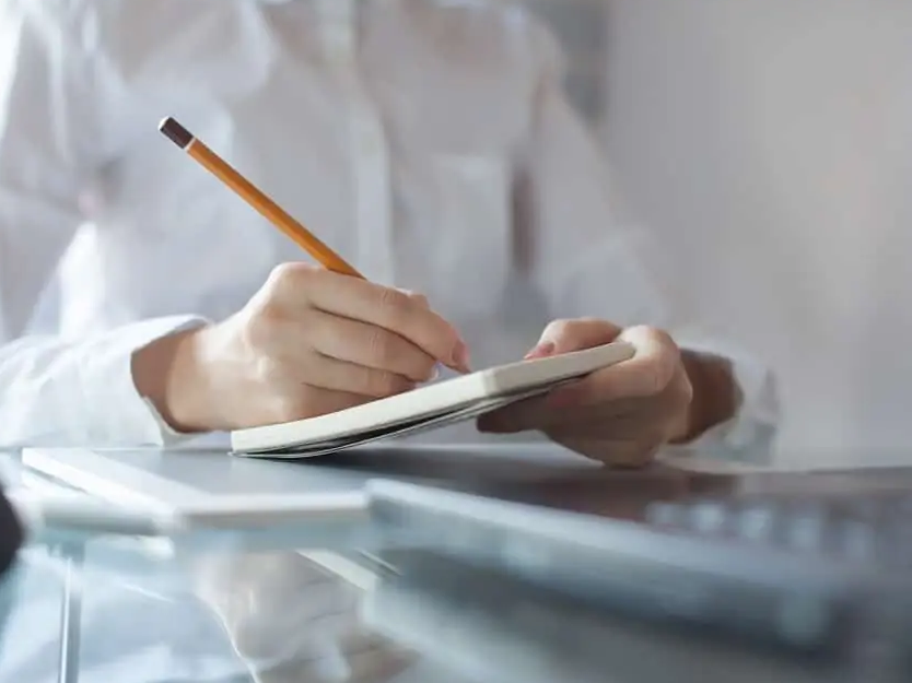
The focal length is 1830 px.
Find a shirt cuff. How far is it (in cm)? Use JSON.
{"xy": [120, 388], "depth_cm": 81.5}
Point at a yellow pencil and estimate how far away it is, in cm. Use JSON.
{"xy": [256, 199], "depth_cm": 75.3}
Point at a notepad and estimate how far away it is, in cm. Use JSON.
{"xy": [424, 404], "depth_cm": 62.8}
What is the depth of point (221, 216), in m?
0.991
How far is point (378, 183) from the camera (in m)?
1.022
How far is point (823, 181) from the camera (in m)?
1.137
